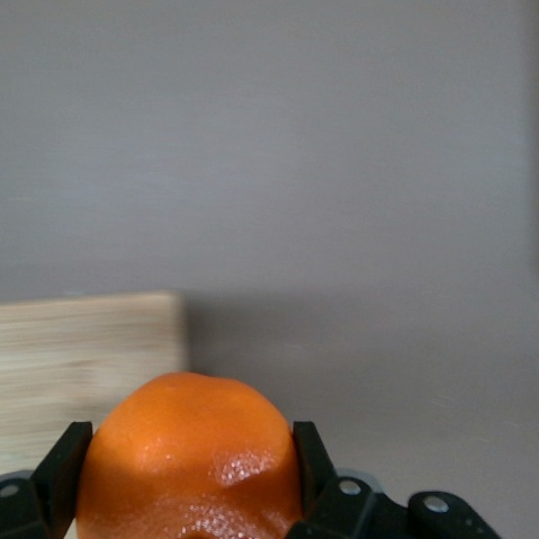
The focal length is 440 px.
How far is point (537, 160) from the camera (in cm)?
28.1
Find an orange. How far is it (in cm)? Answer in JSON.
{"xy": [191, 459], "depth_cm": 11.8}
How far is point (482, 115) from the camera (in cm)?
27.6
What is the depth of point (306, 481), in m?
0.125
